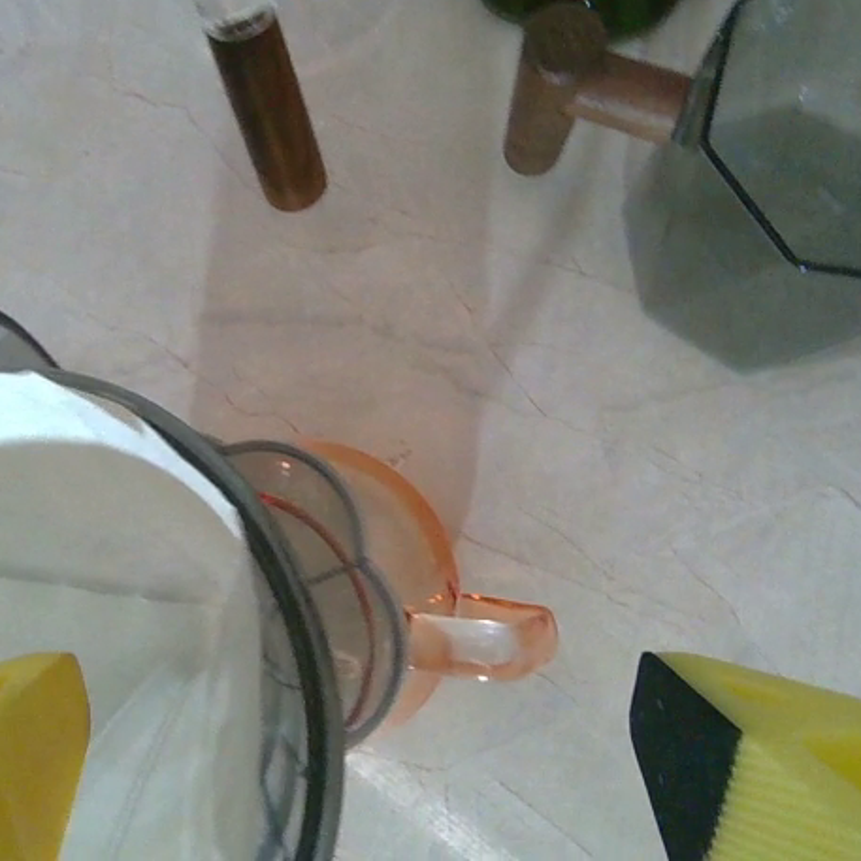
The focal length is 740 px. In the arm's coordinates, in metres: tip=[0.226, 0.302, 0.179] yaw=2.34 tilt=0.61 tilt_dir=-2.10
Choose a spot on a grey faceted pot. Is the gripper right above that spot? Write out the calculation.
Grey faceted pot: pixel (829, 164)
Going straight down, the gripper lands at: (448, 570)
Gap right in the image ≈ 0.129 m
Gap up in the image ≈ 0.132 m
Image right, in the arm's axes = (cos(yaw), sin(yaw)) = (cos(2.34), sin(2.34)) = (-0.696, 0.718)
Image up, in the arm's axes = (-sin(yaw), cos(yaw)) = (-0.718, -0.696)
Move = gap right × image right + gap up × image up = 0.129 × (-0.696, 0.718) + 0.132 × (-0.718, -0.696) = (-0.185, 0.001) m
Target = tip + move = (0.226, 0.302) + (-0.185, 0.001) = (0.041, 0.303) m
Distance to move = √((-0.185)² + 0.001²) = 0.185 m
Lined up (within 0.02 m)? 0.185 ≥ 0.02, so no
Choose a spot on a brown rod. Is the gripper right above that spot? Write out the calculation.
Brown rod: pixel (266, 117)
Going straight down, the gripper lands at: (448, 570)
Gap right in the image ≈ -0.045 m
Gap up in the image ≈ 0.135 m
Image right, in the arm's axes = (cos(yaw), sin(yaw)) = (cos(2.34), sin(2.34)) = (-0.696, 0.718)
Image up, in the arm's axes = (-sin(yaw), cos(yaw)) = (-0.718, -0.696)
Move = gap right × image right + gap up × image up = -0.045 × (-0.696, 0.718) + 0.135 × (-0.718, -0.696) = (-0.066, -0.126) m
Target = tip + move = (0.226, 0.302) + (-0.066, -0.126) = (0.160, 0.176) m
Distance to move = √((-0.066)² + (-0.126)²) = 0.142 m
Lined up (within 0.02 m)? 0.142 ≥ 0.02, so no
